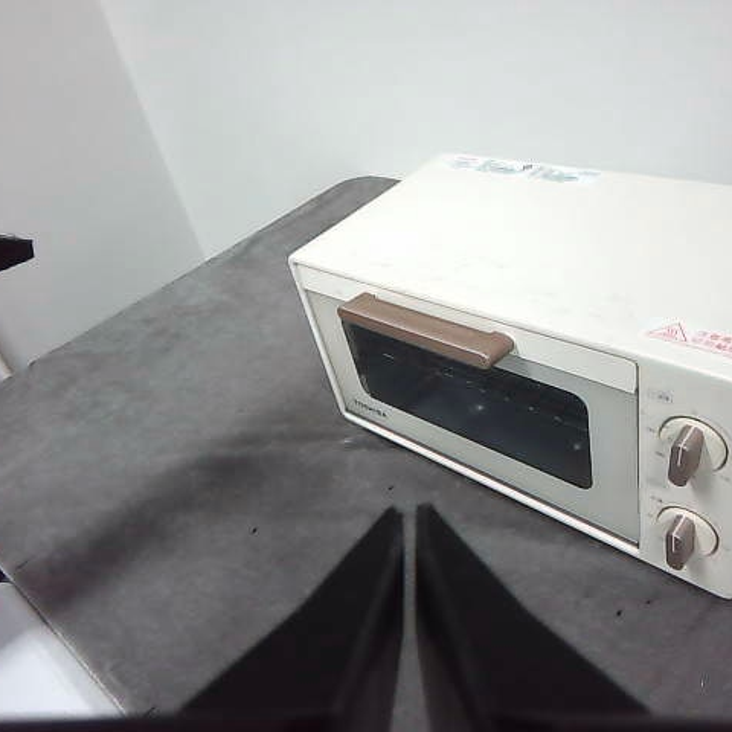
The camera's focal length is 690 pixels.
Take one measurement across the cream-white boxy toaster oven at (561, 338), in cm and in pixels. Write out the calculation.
Real size ≈ 26.7 cm
Opposite edges: (492, 487), (637, 176)
Size in the image = √((637 - 492)² + (487 - 176)²) = 343 px
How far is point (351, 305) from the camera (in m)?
0.497
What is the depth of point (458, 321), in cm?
45.0
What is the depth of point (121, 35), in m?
1.433
